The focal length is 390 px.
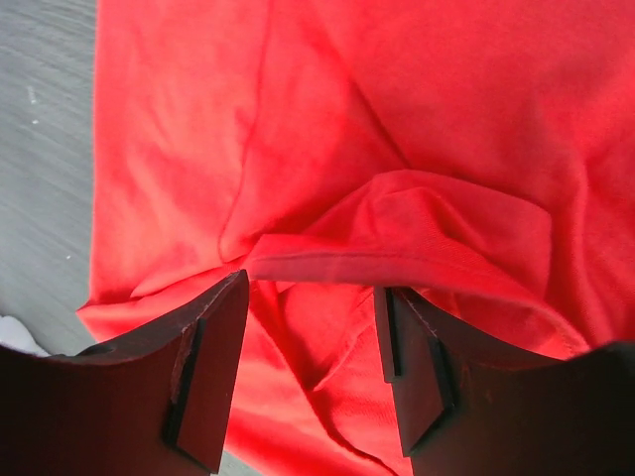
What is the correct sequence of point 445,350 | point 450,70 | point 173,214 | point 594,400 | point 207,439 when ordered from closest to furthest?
point 594,400, point 445,350, point 207,439, point 450,70, point 173,214

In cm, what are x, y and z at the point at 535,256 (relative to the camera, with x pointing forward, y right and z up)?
(12.8, 7.2, -0.6)

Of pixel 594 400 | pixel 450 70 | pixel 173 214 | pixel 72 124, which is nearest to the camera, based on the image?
pixel 594 400

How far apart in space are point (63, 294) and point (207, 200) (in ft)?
0.712

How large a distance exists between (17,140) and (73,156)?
0.211ft

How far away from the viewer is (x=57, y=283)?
325mm

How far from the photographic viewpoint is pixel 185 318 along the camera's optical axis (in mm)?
96

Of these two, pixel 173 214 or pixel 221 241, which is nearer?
pixel 221 241

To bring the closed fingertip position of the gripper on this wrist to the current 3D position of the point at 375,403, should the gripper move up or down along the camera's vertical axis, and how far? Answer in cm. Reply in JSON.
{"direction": "down", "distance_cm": 6.5}

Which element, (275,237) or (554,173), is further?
(275,237)

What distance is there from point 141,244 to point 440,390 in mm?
212

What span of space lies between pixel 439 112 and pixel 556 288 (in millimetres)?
72

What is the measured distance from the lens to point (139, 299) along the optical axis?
241mm

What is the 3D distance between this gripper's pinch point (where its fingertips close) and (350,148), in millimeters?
56

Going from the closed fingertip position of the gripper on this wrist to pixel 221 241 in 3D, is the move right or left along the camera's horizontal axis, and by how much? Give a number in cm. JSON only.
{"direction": "left", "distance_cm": 4.5}

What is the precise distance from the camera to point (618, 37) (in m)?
0.103

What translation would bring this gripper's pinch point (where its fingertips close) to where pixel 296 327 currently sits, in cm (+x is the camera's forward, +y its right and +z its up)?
(5.2, -0.9, -2.9)

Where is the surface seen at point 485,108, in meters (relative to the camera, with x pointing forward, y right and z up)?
(0.122, 0.053, 0.041)

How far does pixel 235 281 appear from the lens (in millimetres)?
132

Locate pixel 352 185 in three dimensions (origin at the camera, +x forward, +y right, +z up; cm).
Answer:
(16.0, 1.4, 2.1)

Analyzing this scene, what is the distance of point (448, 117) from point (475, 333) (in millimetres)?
74

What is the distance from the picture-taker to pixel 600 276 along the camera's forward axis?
4.84 inches

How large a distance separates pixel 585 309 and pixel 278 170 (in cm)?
12.7

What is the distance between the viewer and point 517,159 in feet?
0.405

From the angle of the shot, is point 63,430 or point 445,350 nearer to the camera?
point 63,430

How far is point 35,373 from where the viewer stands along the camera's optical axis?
1.70 inches

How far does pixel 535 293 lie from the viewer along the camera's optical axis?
0.430 ft
